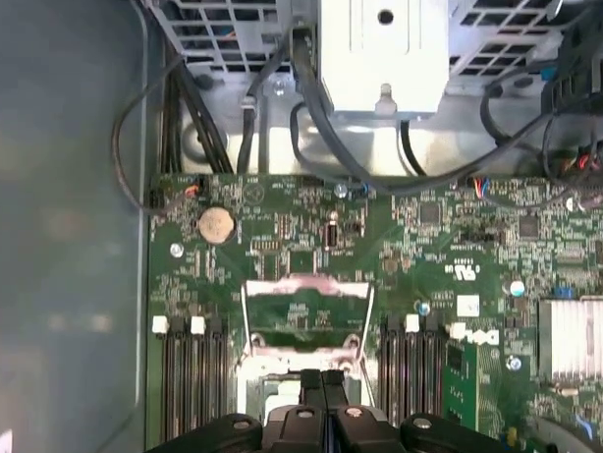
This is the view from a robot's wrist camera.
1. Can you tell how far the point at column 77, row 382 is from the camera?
~6 inches.
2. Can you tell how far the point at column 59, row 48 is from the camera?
~6 inches.
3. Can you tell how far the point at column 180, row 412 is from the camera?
~9 inches.
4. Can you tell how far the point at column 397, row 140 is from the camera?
~10 inches.
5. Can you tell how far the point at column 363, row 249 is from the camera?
~9 inches.
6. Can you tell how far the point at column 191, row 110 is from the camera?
~9 inches.
